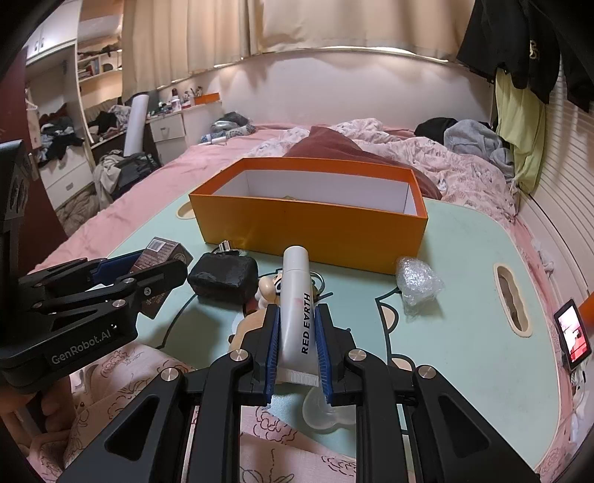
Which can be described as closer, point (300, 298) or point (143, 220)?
point (300, 298)

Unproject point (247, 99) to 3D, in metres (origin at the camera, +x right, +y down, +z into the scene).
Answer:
(-0.358, -1.077, 1.326)

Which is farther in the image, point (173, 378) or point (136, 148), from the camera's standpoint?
point (136, 148)

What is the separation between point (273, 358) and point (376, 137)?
1027mm

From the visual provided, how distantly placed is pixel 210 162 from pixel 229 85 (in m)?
0.797

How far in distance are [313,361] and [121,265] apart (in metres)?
0.150

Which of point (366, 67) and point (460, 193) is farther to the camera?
point (366, 67)

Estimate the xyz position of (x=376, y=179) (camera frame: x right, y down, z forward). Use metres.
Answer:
(0.100, -0.093, 0.269)

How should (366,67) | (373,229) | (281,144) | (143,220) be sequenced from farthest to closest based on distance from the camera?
(366,67) → (281,144) → (143,220) → (373,229)

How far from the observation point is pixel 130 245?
28.3cm

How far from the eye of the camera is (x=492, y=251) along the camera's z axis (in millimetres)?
217

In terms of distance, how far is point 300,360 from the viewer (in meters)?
0.090

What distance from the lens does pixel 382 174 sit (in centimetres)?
26.3

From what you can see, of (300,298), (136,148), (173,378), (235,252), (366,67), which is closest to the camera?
(173,378)

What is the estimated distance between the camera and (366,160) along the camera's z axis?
0.372m

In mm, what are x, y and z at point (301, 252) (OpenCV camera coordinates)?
(2, 0, 148)

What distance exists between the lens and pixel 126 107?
127.8 centimetres

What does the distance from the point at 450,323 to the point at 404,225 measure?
3.75 inches

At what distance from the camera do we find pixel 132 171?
1.303 meters

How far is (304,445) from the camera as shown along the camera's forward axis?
97 millimetres

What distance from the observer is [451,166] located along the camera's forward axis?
0.662 metres

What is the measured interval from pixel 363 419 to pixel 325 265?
0.589 ft

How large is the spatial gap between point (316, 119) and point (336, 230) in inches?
53.95
